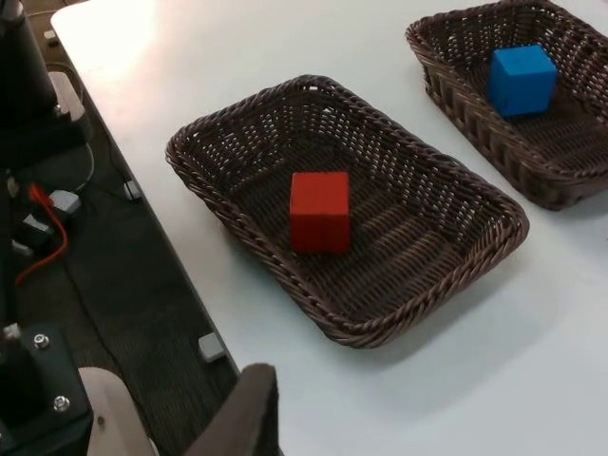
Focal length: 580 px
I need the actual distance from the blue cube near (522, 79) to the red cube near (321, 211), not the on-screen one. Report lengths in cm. 27.4 cm
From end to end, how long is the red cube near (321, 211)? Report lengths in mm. 69 mm
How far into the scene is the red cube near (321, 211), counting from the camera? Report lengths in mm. 466 mm
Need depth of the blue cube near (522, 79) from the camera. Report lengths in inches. 23.0 in
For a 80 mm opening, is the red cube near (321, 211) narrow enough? Yes
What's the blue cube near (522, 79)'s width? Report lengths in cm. 7.0 cm
